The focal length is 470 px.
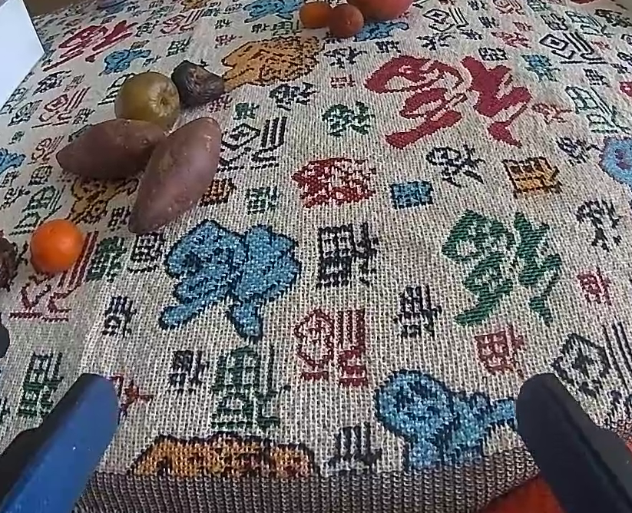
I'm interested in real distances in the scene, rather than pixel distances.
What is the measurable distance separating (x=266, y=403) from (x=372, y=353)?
50 millimetres

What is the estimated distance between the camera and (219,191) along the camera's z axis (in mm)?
278

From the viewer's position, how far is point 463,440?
17.0cm

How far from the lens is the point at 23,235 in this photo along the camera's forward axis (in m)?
0.28

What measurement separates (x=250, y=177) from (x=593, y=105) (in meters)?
0.25

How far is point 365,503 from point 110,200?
9.35 inches

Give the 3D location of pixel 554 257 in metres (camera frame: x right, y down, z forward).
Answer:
(0.120, 0.001, 0.216)

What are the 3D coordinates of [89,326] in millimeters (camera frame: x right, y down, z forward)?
(-117, 37, 224)

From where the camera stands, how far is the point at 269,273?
0.23 m

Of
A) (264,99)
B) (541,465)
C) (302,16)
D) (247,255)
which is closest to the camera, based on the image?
(541,465)

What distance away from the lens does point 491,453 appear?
16.3 cm

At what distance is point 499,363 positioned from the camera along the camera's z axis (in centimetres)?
18.8

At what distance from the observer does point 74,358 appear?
0.21 m

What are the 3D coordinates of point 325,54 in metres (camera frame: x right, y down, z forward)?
(0.008, -0.167, 0.369)

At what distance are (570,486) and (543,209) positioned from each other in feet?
0.62

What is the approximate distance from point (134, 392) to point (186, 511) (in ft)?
0.20

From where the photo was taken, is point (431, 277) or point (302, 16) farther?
point (302, 16)

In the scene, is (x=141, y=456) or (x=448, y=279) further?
(x=448, y=279)

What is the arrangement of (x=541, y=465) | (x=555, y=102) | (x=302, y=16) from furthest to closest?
(x=302, y=16) → (x=555, y=102) → (x=541, y=465)

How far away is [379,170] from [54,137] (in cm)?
28.6

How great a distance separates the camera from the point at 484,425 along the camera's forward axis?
172mm

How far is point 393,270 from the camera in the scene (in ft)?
0.74

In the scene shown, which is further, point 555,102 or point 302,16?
point 302,16
